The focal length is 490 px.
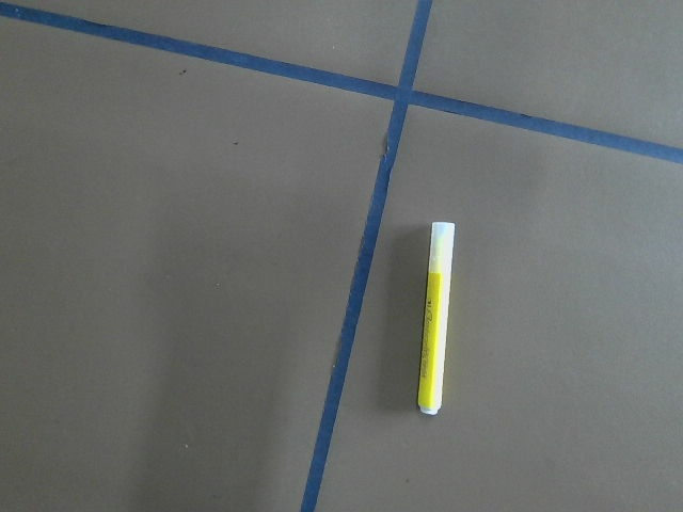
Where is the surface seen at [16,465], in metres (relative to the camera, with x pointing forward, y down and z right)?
(0.356, 0.154, -0.237)

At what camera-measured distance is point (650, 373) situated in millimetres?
352

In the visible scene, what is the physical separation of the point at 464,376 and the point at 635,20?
286 mm

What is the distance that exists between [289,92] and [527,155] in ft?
0.585

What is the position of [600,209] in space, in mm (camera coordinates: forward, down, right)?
(355, -32, 185)

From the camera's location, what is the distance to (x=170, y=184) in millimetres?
359

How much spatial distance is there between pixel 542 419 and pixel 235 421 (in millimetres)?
220

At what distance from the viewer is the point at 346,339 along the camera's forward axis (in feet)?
1.165

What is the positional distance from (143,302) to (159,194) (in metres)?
0.079

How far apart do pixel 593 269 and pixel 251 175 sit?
256 mm

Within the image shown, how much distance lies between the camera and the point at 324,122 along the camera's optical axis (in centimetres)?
35.9

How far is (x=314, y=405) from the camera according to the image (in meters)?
0.354

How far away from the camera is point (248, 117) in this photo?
359 millimetres

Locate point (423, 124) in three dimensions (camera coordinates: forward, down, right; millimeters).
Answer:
(358, -94, 58)

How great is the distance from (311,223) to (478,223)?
0.396 feet

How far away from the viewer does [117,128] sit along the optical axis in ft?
1.183

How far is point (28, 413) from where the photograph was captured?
357 millimetres

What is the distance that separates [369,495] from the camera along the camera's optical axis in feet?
1.157
